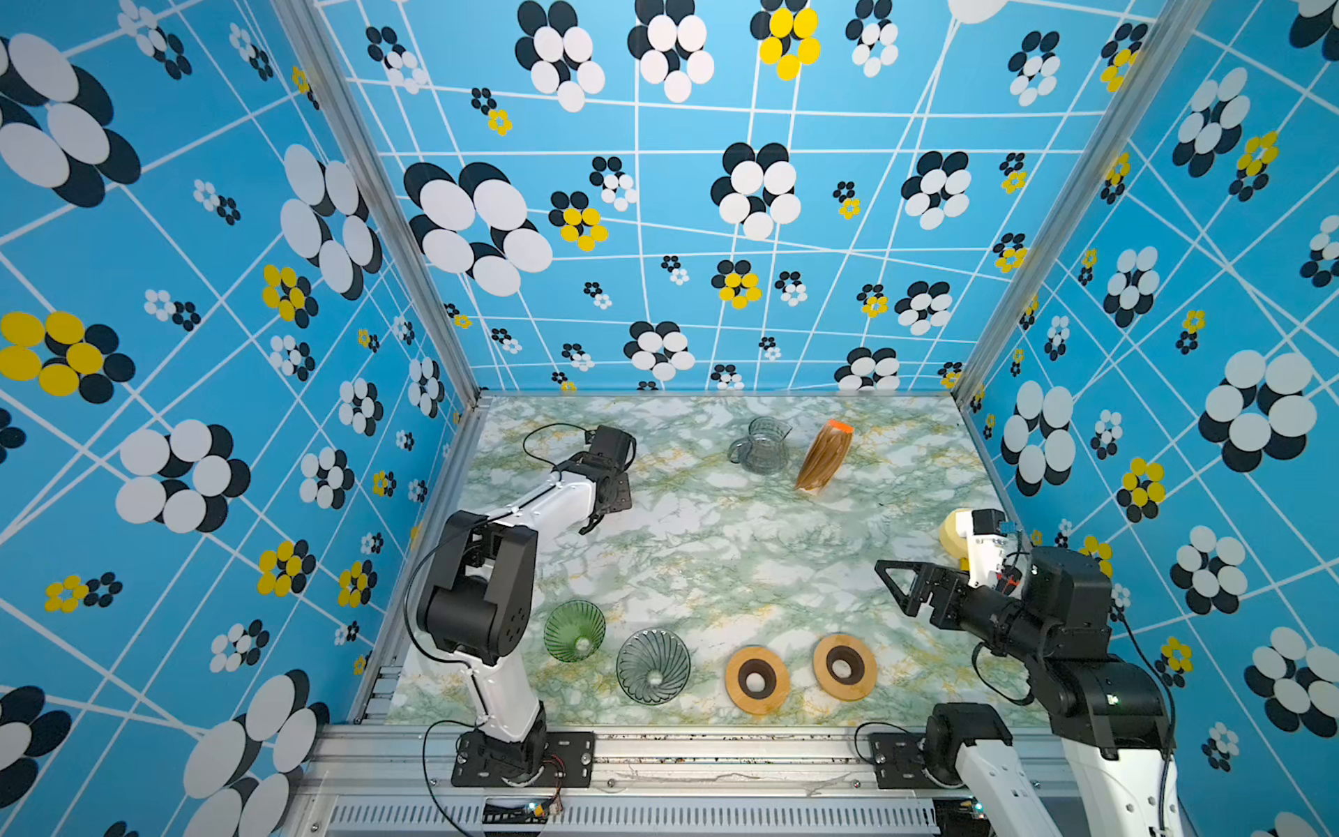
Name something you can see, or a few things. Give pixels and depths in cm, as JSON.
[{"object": "grey glass carafe", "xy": [764, 450], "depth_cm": 103.6}]
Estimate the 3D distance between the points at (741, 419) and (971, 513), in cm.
62.4
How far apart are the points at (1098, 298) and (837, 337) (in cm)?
45.5
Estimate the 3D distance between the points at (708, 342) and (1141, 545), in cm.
84.4
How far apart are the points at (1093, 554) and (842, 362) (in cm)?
59.9
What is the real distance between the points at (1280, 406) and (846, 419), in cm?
66.4
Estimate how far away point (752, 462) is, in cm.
105.4
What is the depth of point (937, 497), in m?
1.05
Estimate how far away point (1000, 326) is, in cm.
108.1
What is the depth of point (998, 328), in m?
1.08
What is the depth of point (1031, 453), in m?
1.03
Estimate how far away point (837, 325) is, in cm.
113.1
